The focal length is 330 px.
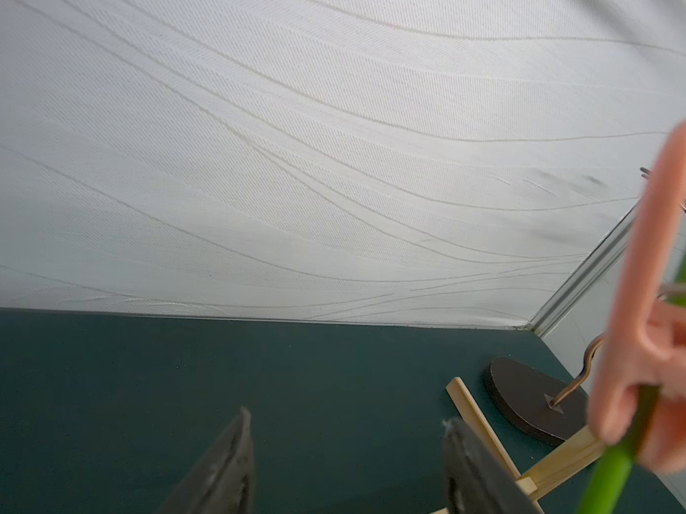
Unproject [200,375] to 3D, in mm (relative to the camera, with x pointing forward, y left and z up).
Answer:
(350, 146, -114)

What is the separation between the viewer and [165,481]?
27.5cm

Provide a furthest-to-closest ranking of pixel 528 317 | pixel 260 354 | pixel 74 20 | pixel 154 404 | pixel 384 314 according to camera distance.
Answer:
pixel 528 317, pixel 384 314, pixel 260 354, pixel 154 404, pixel 74 20

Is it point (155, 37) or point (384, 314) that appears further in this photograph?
point (384, 314)

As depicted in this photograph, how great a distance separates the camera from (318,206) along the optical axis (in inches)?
15.08

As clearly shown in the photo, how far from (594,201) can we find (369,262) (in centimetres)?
39.4

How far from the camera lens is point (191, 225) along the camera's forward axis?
34.6 centimetres

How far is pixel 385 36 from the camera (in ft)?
0.964

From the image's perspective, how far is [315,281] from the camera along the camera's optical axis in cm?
44.7

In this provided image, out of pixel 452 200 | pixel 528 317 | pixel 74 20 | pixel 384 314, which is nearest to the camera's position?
pixel 74 20

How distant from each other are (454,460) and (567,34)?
16.78 inches

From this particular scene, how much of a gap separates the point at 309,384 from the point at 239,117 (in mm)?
277

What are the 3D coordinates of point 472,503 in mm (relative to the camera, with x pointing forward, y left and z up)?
(76, -29, -52)

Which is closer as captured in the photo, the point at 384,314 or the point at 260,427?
the point at 260,427

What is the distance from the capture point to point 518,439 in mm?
451

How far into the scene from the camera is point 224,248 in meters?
0.375

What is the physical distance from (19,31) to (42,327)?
9.33 inches

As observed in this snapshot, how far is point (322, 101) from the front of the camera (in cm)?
31.3

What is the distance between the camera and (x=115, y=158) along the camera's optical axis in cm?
28.8

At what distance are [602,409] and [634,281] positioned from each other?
3.2 cm

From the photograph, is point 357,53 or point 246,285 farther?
point 246,285

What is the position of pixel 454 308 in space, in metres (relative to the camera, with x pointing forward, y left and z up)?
(0.600, -0.201, -0.086)

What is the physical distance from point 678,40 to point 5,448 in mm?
767
